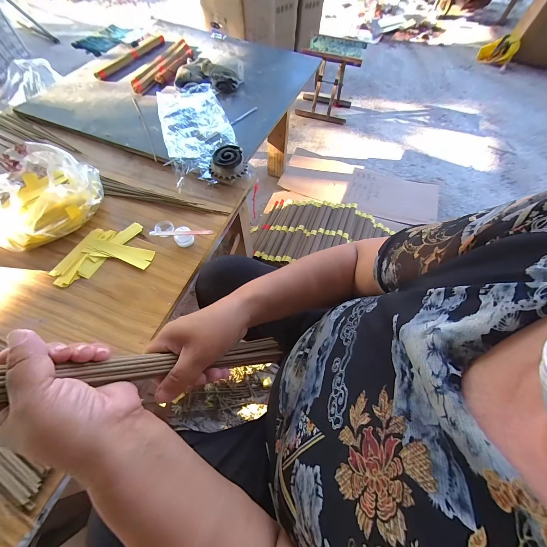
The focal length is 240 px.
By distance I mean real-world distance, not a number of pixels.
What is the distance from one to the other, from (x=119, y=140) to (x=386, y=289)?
0.737 m

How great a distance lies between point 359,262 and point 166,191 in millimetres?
467

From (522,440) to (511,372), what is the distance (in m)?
0.032

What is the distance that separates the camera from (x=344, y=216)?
923mm

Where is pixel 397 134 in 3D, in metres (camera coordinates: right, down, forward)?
(0.710, -0.795, 1.392)

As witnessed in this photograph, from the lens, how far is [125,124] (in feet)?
2.168

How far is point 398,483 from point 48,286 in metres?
0.577

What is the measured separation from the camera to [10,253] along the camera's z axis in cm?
46.8

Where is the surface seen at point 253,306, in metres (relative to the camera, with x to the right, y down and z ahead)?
(-0.021, 0.035, 0.257)

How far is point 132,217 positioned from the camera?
52.8 centimetres

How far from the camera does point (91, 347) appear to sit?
19.4 centimetres

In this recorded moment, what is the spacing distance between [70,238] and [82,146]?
0.984ft

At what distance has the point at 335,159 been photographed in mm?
1240

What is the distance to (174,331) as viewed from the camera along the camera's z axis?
233 millimetres

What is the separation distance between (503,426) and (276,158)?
3.825 feet

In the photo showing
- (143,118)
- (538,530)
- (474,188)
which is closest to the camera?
(538,530)

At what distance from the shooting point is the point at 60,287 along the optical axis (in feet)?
1.454

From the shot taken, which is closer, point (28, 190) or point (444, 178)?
point (28, 190)

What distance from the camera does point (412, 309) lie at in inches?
7.23

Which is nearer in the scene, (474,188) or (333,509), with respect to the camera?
(333,509)

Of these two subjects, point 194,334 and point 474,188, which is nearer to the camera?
point 194,334

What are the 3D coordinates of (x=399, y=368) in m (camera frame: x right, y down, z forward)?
(0.088, 0.067, 0.170)

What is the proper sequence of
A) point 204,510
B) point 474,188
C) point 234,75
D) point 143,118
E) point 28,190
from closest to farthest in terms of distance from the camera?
point 204,510 → point 28,190 → point 143,118 → point 234,75 → point 474,188
